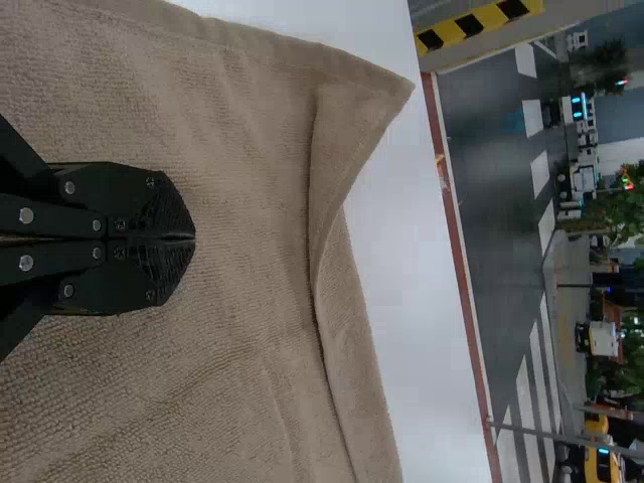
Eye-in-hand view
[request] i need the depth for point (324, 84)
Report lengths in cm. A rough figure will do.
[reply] 30 cm
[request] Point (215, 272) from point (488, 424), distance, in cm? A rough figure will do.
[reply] 361 cm
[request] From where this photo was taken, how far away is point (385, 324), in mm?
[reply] 374 mm
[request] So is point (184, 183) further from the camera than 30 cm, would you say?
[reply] no
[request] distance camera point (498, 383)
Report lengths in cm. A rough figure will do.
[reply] 362 cm
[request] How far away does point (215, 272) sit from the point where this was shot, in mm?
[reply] 226 mm
